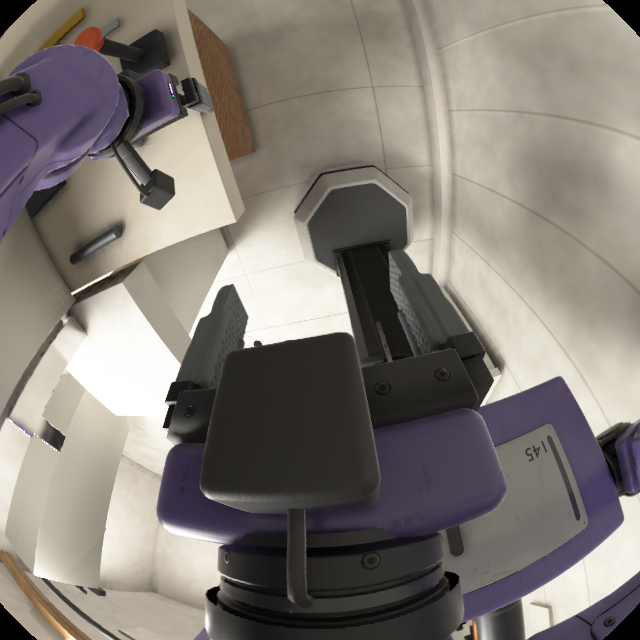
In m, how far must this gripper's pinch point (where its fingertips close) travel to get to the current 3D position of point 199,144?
0.265

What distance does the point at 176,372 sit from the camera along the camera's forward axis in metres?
0.499

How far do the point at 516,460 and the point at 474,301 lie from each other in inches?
40.81

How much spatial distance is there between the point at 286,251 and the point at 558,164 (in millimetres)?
1197

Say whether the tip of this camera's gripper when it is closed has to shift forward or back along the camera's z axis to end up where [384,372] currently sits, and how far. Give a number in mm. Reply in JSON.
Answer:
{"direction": "back", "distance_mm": 85}

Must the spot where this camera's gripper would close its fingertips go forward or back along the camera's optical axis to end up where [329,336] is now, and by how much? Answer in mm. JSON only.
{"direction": "back", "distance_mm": 101}

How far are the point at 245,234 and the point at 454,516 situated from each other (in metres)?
1.307

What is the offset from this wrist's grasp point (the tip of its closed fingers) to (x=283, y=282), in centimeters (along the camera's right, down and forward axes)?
(-19.6, -18.4, 123.6)

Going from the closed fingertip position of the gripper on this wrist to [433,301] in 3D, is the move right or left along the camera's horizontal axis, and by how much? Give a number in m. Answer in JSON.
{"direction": "right", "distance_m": 0.053}

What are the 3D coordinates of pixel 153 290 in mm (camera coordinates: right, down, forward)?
(-325, -58, 429)

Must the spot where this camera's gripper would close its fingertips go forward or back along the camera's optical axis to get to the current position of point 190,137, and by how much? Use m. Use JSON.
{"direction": "forward", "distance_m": 0.082}

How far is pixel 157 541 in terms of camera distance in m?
3.346

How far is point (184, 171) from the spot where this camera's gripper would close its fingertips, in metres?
0.271

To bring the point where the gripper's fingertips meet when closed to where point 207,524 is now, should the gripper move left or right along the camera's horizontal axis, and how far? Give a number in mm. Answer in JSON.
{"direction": "left", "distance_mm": 24}

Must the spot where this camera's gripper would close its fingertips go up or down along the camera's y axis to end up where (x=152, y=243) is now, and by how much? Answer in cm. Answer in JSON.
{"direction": "up", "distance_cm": 9.7}

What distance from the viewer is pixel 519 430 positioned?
21.6 cm

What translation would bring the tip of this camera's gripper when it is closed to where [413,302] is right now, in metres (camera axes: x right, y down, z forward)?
(0.045, 0.014, -0.049)

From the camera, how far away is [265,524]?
0.146 ft

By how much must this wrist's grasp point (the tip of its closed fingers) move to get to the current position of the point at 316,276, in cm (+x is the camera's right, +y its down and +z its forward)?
(-1.5, -21.4, 122.4)

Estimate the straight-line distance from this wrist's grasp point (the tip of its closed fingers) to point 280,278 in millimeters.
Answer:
1253
